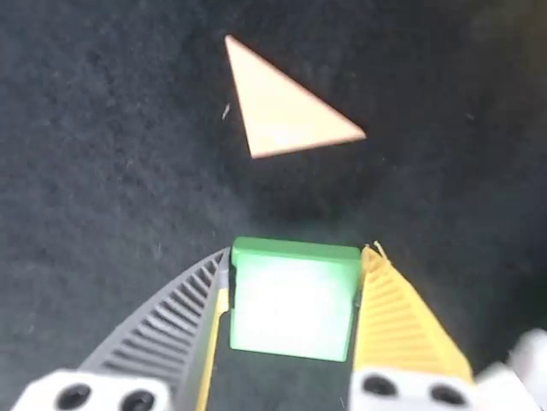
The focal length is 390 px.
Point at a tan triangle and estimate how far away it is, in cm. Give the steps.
Location: (282, 107)
Endpoints: (250, 151), (297, 84)
Span in pixels = sqrt((297 - 250)^2 + (151 - 84)^2) = 82 px
True span ≈ 2.8 cm
Distance = focal length * true span / span in pixels = 390 * 2.8 / 82 = 13.3 cm
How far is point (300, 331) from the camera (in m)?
0.128
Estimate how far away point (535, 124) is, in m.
0.150
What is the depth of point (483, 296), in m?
0.195
